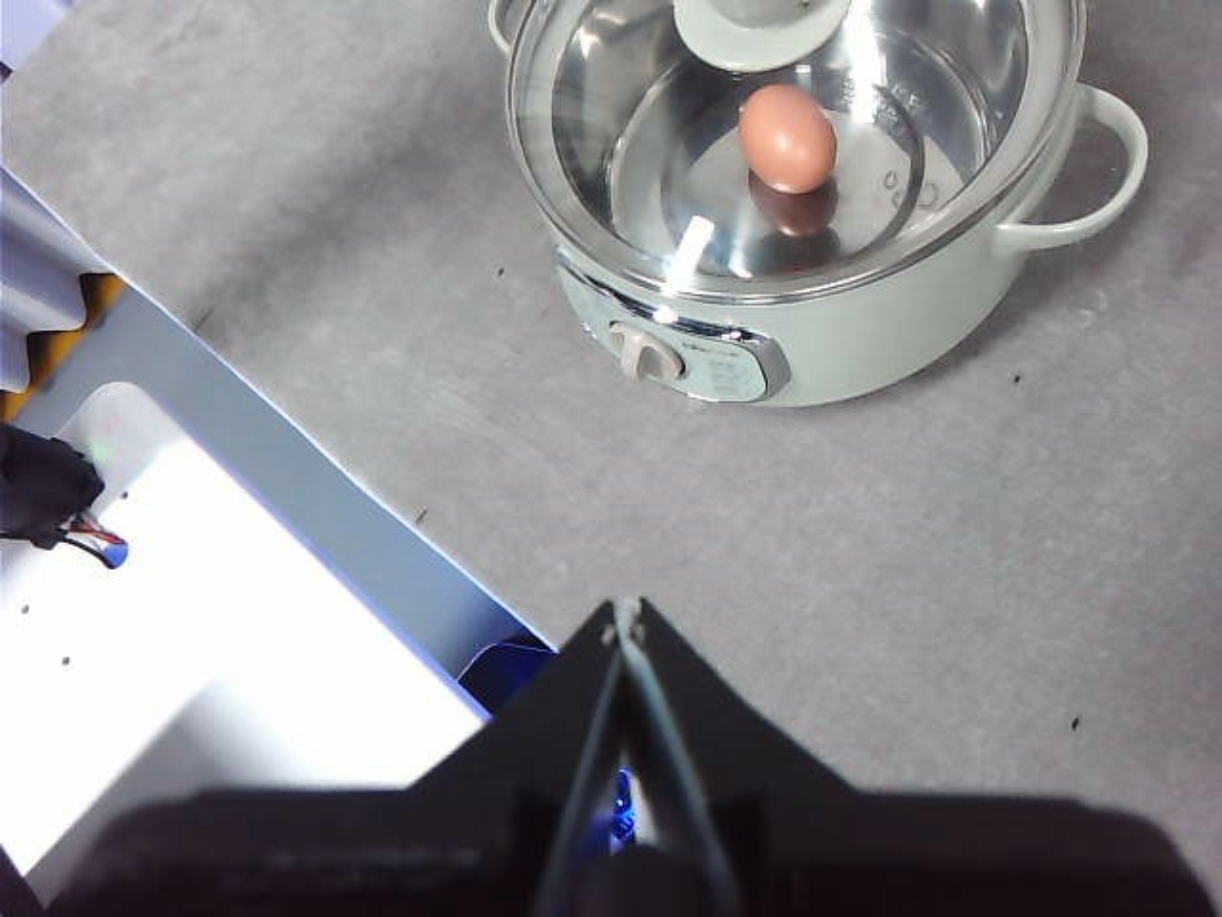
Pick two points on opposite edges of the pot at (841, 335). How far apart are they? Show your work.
True span ≈ 23.6 cm
Edges: (537, 204), (1129, 204)
Span in the image = 1129 − 537 = 592 px
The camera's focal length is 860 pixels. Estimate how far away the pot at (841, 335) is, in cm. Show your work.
Depth = focal length × true span ÷ span in the image = 860 × 23.6 ÷ 592 = 34.3 cm
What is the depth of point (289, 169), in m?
0.600
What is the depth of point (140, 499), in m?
0.579
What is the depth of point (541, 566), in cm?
47.0
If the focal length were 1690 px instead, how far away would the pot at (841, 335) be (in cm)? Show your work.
Depth = focal length × true span ÷ span in the image = 1690 × 23.6 ÷ 592 = 67.4 cm
